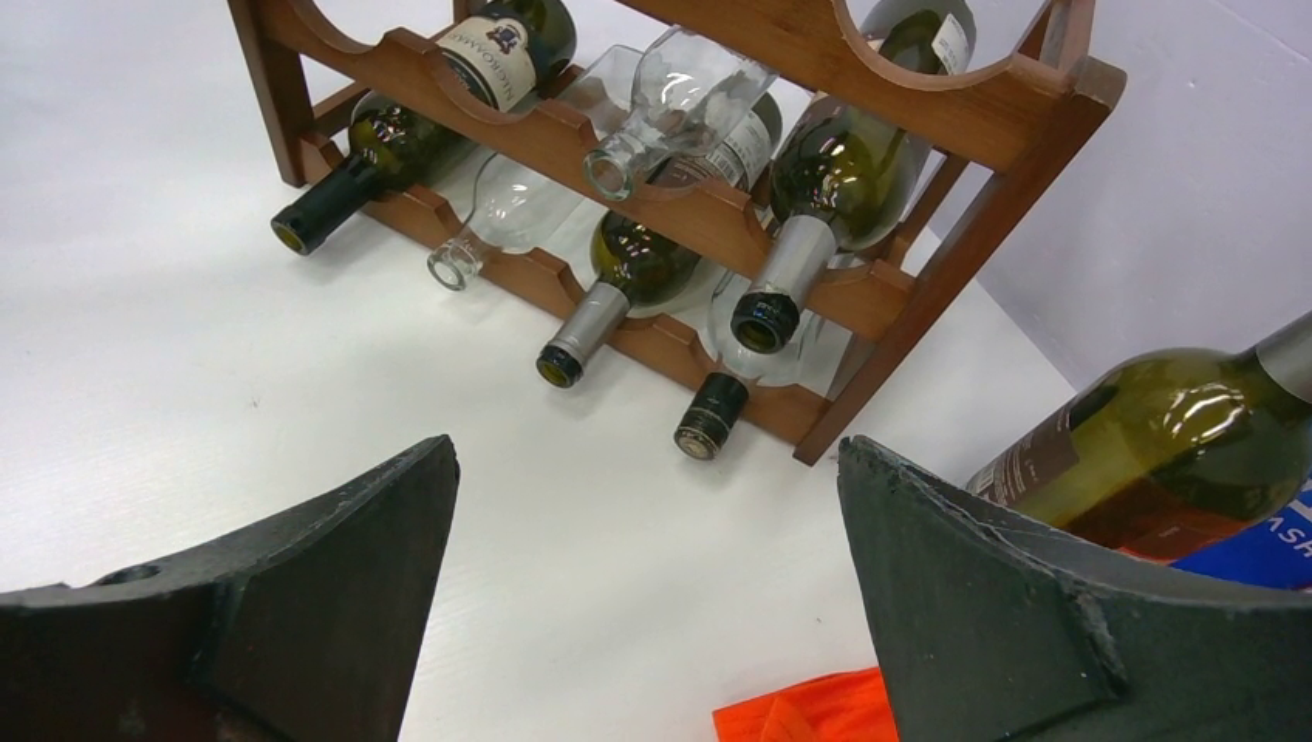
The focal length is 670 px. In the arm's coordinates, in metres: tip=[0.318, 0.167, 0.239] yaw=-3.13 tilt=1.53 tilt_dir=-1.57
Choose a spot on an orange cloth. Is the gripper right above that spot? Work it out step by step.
Orange cloth: pixel (831, 710)
Going straight down, the gripper lands at: (544, 677)
Gap right in the picture ≈ 0.146 m
Gap up in the picture ≈ -0.012 m
Picture right, in the arm's axes = (cos(yaw), sin(yaw)) = (cos(-3.13), sin(-3.13)) = (-1.000, -0.012)
Picture up, in the arm's axes = (-sin(yaw), cos(yaw)) = (0.012, -1.000)
Move = gap right * picture right + gap up * picture up = 0.146 * (-1.000, -0.012) + (-0.012) * (0.012, -1.000) = (-0.146, 0.010) m
New position = tip + move = (0.318, 0.167) + (-0.146, 0.010) = (0.172, 0.177) m
Distance to move = sqrt((-0.146)^2 + 0.010^2) = 0.146 m
Lined up (within 0.02 m)? 0.146 >= 0.02, so no
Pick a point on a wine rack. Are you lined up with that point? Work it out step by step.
Wine rack: pixel (1009, 116)
Going straight down, the gripper lands at: (544, 677)
Gap right in the picture ≈ 0.133 m
Gap up in the picture ≈ 0.147 m
Picture right, in the arm's axes = (cos(yaw), sin(yaw)) = (cos(-3.13), sin(-3.13)) = (-1.000, -0.012)
Picture up, in the arm's axes = (-sin(yaw), cos(yaw)) = (0.012, -1.000)
Move = gap right * picture right + gap up * picture up = 0.133 * (-1.000, -0.012) + 0.147 * (0.012, -1.000) = (-0.131, -0.149) m
New position = tip + move = (0.318, 0.167) + (-0.131, -0.149) = (0.187, 0.018) m
Distance to move = sqrt((-0.131)^2 + (-0.149)^2) = 0.198 m
Lined up (within 0.02 m)? 0.198 >= 0.02, so no
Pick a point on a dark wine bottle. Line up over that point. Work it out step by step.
Dark wine bottle: pixel (850, 163)
Going straight down, the gripper lands at: (544, 677)
Gap right in the picture ≈ 0.116 m
Gap up in the picture ≈ 0.212 m
Picture right, in the arm's axes = (cos(yaw), sin(yaw)) = (cos(-3.13), sin(-3.13)) = (-1.000, -0.012)
Picture up, in the arm's axes = (-sin(yaw), cos(yaw)) = (0.012, -1.000)
Move = gap right * picture right + gap up * picture up = 0.116 * (-1.000, -0.012) + 0.212 * (0.012, -1.000) = (-0.113, -0.213) m
New position = tip + move = (0.318, 0.167) + (-0.113, -0.213) = (0.205, -0.046) m
Distance to move = sqrt((-0.113)^2 + (-0.213)^2) = 0.241 m
Already lined up (within 0.02 m)? 0.241 >= 0.02, so no
